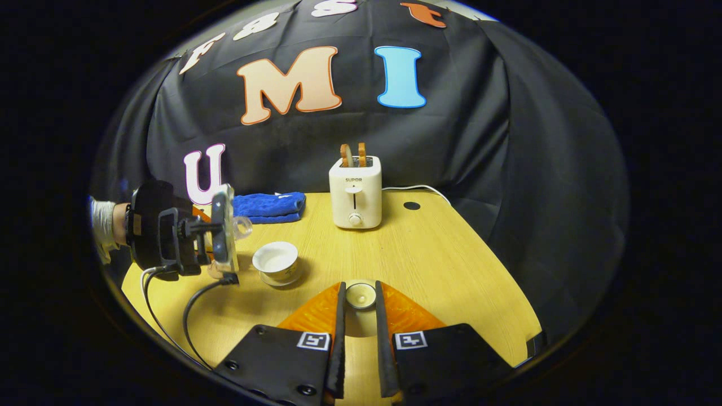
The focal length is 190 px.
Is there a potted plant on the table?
No, there is not.
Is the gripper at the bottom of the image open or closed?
Open.
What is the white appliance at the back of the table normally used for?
It is normally used for toasting slices of bread.
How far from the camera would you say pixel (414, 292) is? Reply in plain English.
Pixel (414, 292) is at a depth of 0.264 metres.
